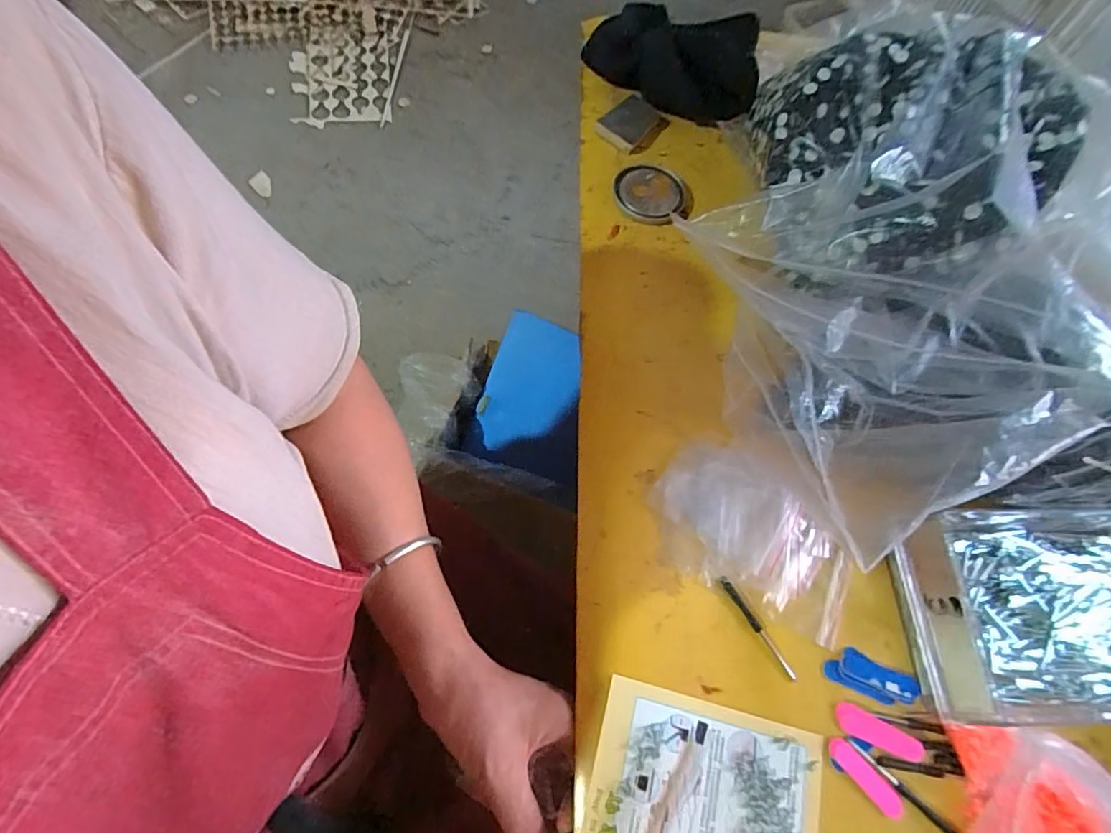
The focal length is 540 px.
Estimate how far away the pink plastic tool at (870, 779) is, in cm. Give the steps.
Edges: (830, 739), (903, 815)
Real size across the line of sight ≈ 6.4 cm
Size in pixels = √((903 - 830)² + (815 - 739)²) = 105 px
Depth = focal length × real size / size in pixels = 540 × 6.4 / 105 = 32.9 cm
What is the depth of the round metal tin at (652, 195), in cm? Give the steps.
Edges: (614, 195), (689, 195)
Real size across the line of sight ≈ 6.9 cm
Size in pixels = 689 - 614 = 75 px
Depth = focal length × real size / size in pixels = 540 × 6.9 / 75 = 49.7 cm
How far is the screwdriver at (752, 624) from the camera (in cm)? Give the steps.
Edges: (722, 578), (795, 680)
Real size across the line of sight ≈ 8.3 cm
Size in pixels = √((795 - 722)² + (680 - 578)²) = 125 px
Depth = focal length × real size / size in pixels = 540 × 8.3 / 125 = 35.9 cm
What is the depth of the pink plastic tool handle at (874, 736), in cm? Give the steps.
Edges: (835, 710), (923, 759)
Real size across the line of sight ≈ 6.3 cm
Size in pixels = √((923 - 835)² + (759 - 710)²) = 101 px
Depth = focal length × real size / size in pixels = 540 × 6.3 / 101 = 33.7 cm
